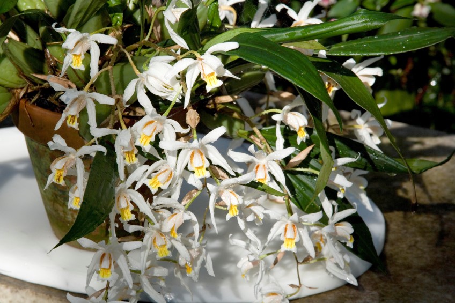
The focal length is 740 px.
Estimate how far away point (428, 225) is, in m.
0.939
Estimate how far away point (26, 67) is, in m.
0.737
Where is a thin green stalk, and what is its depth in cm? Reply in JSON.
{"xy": [173, 102], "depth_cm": 63.7}
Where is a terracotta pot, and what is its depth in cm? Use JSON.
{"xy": [42, 161], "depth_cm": 79.4}
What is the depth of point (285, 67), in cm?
61.9
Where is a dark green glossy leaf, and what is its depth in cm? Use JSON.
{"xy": [352, 150], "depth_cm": 76.6}
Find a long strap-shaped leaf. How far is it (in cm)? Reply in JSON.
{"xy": [316, 30], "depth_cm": 65.4}
